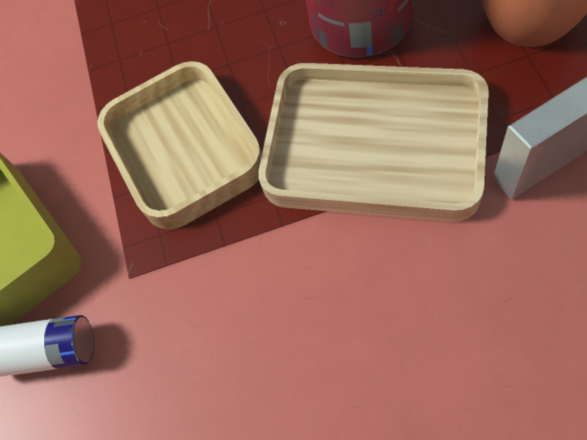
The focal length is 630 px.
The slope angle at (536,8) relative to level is 88 deg.
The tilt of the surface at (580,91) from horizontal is 0 deg.
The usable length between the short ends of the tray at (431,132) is 0.114 m.
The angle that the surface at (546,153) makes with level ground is 90 deg.
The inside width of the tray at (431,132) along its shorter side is 0.083 m.
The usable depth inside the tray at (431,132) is 0.011 m.
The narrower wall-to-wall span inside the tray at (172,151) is 0.069 m.
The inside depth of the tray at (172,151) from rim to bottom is 0.013 m.
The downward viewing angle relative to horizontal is 64 deg.
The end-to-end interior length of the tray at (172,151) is 0.085 m.
